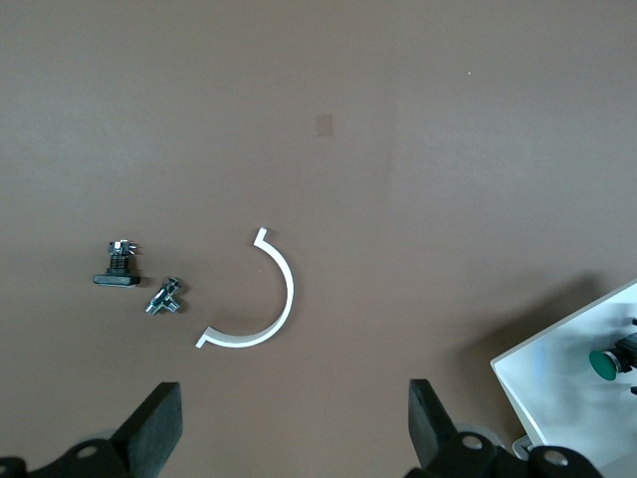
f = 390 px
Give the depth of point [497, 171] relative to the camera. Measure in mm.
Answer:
552 mm
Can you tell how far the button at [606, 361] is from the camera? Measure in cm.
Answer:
49.5 cm
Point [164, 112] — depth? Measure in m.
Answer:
0.530 m
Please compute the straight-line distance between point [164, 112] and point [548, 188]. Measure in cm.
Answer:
55.7 cm
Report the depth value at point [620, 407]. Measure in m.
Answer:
0.553 m
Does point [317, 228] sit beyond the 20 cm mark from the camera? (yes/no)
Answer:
Yes
